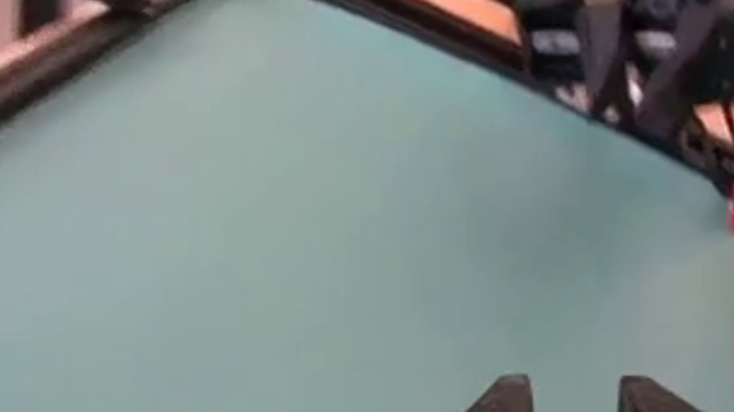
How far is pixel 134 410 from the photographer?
351 millimetres

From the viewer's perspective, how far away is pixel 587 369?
43.4 cm

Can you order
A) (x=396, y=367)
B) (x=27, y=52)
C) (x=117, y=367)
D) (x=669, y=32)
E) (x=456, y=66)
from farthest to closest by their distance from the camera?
(x=456, y=66) → (x=27, y=52) → (x=669, y=32) → (x=396, y=367) → (x=117, y=367)

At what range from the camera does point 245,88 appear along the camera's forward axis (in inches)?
21.90

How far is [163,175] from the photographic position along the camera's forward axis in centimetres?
46.9

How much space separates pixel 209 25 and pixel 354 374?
1.043ft

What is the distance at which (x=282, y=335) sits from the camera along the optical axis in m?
0.40

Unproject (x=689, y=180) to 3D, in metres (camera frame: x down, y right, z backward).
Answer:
(-0.023, 0.272, -0.631)

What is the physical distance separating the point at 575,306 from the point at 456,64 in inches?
10.57

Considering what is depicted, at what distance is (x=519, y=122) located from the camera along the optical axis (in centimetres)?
62.4

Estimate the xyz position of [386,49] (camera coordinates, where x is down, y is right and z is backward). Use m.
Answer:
(-0.125, 0.019, -0.652)

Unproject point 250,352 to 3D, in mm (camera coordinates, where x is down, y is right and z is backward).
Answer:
(71, -54, -389)

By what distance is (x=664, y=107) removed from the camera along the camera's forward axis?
0.41 m

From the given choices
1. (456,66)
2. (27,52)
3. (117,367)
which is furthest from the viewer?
(456,66)

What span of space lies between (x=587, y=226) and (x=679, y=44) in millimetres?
166

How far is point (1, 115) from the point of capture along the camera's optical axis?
0.47 metres

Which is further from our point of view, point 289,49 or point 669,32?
point 289,49

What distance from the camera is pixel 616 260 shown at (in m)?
0.52

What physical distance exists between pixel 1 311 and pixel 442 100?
348 millimetres

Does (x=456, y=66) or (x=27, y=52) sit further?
(x=456, y=66)

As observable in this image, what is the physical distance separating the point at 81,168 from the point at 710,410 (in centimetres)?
38.2

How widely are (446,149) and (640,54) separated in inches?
6.28

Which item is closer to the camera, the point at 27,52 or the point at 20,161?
the point at 20,161
